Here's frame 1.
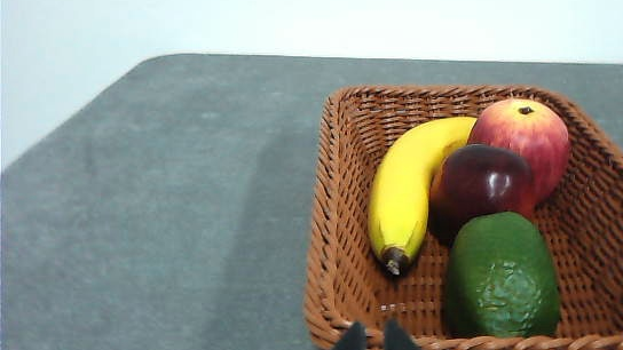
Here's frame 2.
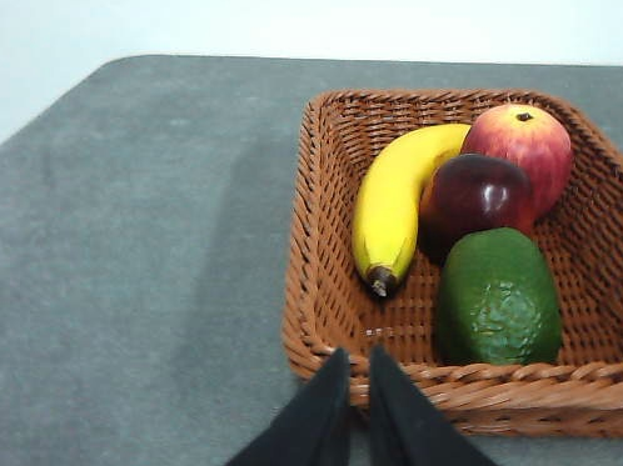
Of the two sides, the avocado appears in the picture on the right.
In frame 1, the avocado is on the right.
